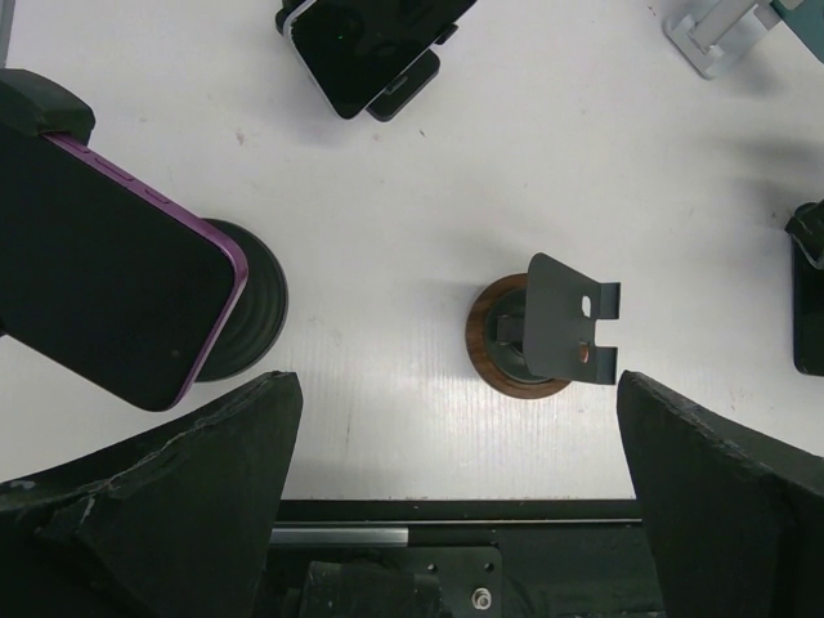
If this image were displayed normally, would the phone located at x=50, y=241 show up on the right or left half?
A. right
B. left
B
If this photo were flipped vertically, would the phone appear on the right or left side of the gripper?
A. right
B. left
B
